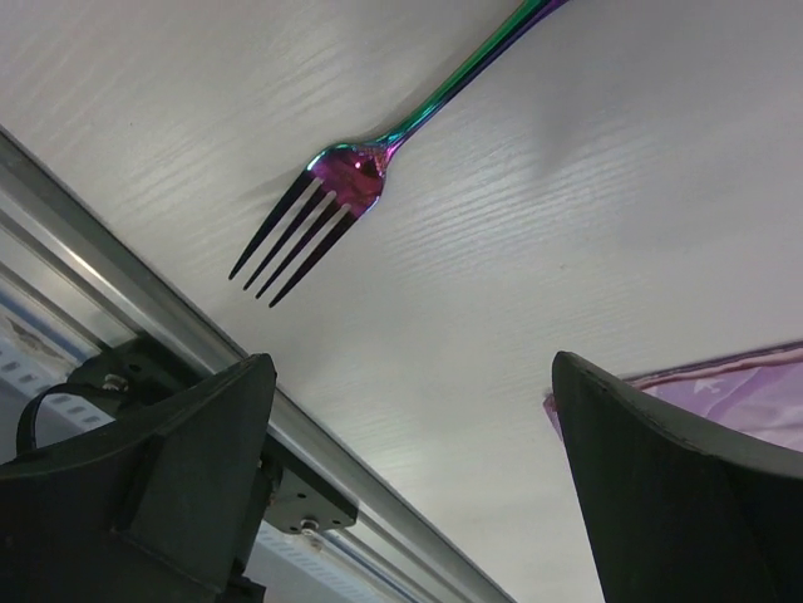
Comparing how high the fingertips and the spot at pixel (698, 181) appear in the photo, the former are lower.
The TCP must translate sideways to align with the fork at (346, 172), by 2 centimeters to the left.
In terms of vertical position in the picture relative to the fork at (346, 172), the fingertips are further down.
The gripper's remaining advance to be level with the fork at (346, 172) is 6 centimeters.
